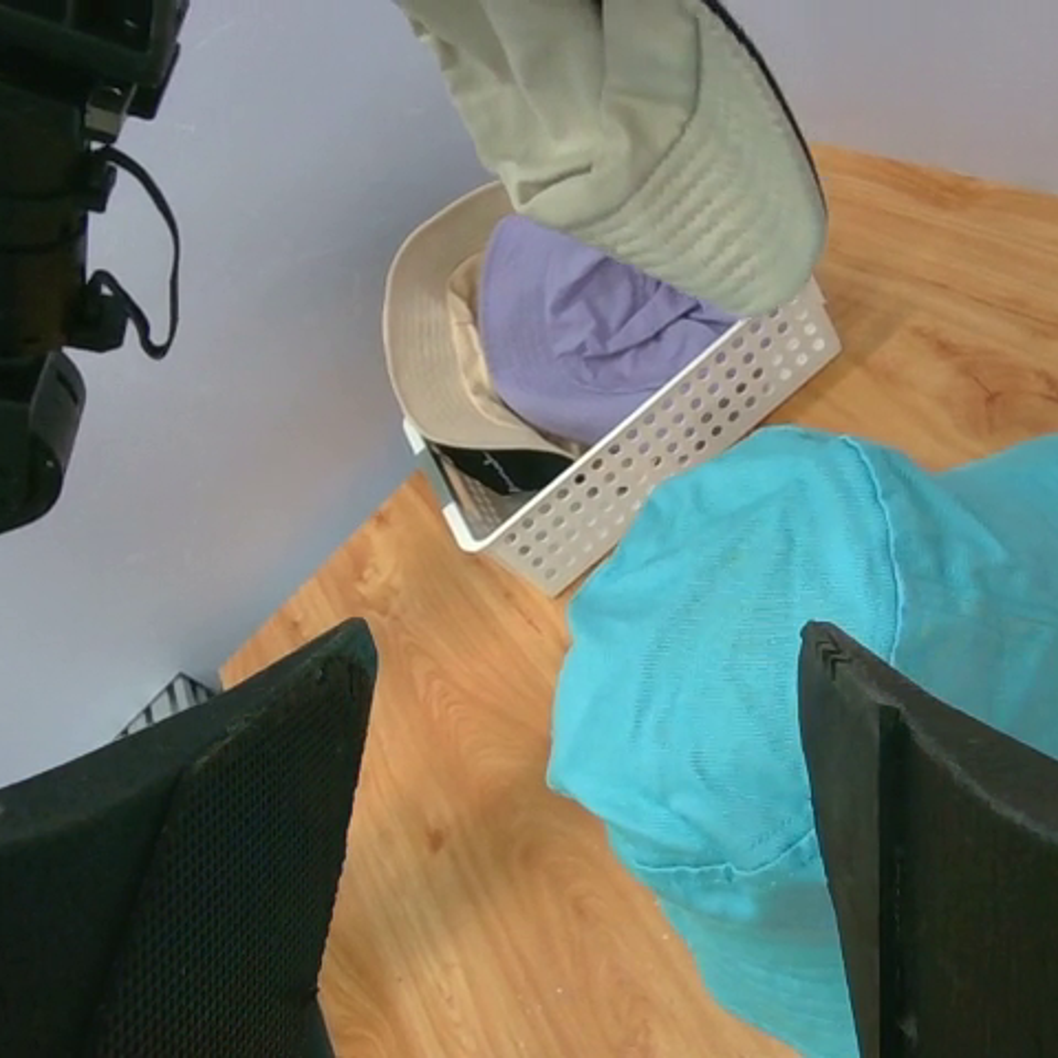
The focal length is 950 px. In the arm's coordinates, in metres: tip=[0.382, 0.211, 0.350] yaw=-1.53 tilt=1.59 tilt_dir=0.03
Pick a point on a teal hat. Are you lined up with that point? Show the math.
Teal hat: pixel (1008, 571)
Where the gripper would land if lowered straight down: below the image
Error right in the image ≈ 0.057 m
Error up in the image ≈ 0.084 m
Image right, in the arm's axes = (cos(yaw), sin(yaw)) = (cos(-1.53), sin(-1.53)) = (0.041, -0.999)
Image up, in the arm's axes = (-sin(yaw), cos(yaw)) = (0.999, 0.041)
Move = error right × image right + error up × image up = 0.057 × (0.041, -0.999) + 0.084 × (0.999, 0.041) = (0.086, -0.053) m
Goal = tip + move = (0.382, 0.211) + (0.086, -0.053) = (0.468, 0.158) m
Distance to move = √(0.086² + (-0.053)²) = 0.101 m
Lined up (within 0.02 m)? 0.101 ≥ 0.02, so no
